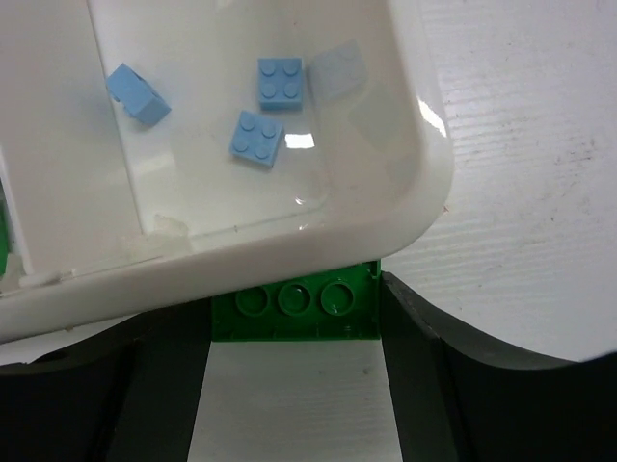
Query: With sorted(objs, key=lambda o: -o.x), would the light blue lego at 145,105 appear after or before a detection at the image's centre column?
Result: after
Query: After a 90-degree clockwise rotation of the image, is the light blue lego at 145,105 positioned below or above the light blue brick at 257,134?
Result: above
